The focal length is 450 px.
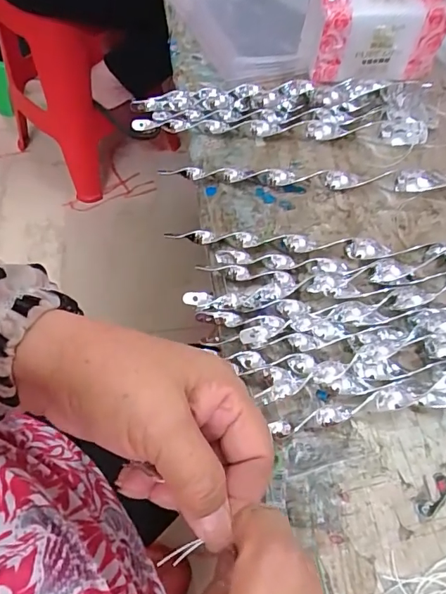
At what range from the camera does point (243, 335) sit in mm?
319

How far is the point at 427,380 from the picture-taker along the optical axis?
0.308m

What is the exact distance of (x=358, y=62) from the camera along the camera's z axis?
0.523 metres

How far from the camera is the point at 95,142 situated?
4.635 ft

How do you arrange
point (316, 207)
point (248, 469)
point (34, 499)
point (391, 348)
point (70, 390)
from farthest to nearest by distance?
point (316, 207) → point (391, 348) → point (34, 499) → point (248, 469) → point (70, 390)

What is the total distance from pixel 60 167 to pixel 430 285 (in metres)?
1.425

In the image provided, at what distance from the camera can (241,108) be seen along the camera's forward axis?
0.478 meters

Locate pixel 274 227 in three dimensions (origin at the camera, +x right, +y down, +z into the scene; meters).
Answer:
(0.045, -0.062, 0.402)

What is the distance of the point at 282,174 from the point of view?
1.372 ft

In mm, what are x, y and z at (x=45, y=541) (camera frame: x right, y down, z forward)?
(-81, 112, 208)

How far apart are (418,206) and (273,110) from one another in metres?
0.178

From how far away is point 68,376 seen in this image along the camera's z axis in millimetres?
180

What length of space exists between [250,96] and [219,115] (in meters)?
0.038

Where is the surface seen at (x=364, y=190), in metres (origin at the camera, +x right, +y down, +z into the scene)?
(0.136, -0.103, 0.437)

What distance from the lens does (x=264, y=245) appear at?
1.252ft

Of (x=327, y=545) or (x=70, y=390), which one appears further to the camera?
(x=327, y=545)

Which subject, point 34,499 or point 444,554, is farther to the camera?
point 444,554

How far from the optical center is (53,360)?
18.5 cm

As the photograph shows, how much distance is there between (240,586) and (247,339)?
0.190m

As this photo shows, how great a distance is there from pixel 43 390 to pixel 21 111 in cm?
138.3

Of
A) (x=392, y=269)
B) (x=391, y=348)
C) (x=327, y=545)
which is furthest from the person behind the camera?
(x=392, y=269)

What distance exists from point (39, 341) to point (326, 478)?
0.195 meters

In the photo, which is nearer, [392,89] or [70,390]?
[70,390]
